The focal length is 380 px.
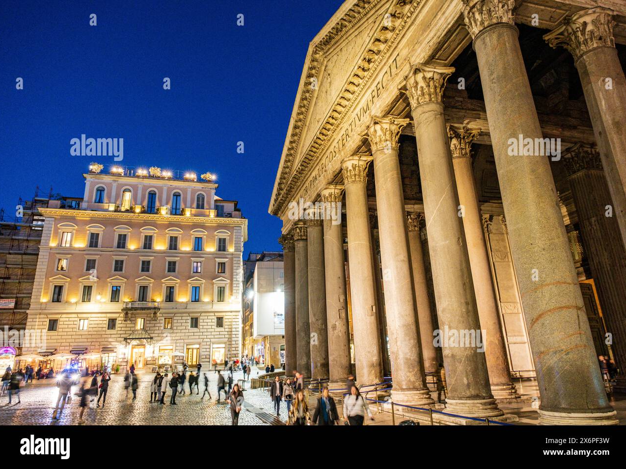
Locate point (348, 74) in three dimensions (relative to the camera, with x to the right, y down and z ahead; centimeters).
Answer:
(126, -561, 1320)

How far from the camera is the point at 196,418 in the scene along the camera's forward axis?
13246mm

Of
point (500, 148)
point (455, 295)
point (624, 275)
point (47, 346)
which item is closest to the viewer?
point (500, 148)

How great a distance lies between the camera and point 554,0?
26.5 ft

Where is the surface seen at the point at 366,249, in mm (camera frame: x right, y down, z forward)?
(1928, 539, 13577)

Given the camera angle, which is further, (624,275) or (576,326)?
(624,275)

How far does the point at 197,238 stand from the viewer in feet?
144

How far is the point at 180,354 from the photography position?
126ft

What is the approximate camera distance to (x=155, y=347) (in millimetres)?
39201

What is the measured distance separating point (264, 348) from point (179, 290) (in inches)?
542

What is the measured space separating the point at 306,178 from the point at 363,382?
11.2 m

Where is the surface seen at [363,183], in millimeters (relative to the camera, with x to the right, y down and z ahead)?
(1897, -1942, 14273)

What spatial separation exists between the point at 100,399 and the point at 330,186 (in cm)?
1529

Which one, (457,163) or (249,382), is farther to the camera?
(249,382)

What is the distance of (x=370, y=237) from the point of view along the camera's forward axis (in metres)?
14.0

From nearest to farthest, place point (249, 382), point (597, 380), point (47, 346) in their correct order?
point (597, 380) → point (249, 382) → point (47, 346)

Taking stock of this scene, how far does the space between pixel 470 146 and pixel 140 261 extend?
38.4m

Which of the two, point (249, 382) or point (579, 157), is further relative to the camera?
point (249, 382)

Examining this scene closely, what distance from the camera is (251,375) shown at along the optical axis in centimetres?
3587

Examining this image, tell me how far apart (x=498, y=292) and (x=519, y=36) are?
11.0m

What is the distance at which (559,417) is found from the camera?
5.41 metres

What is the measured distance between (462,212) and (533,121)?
19.0ft

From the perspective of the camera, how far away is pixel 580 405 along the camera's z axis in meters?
5.34
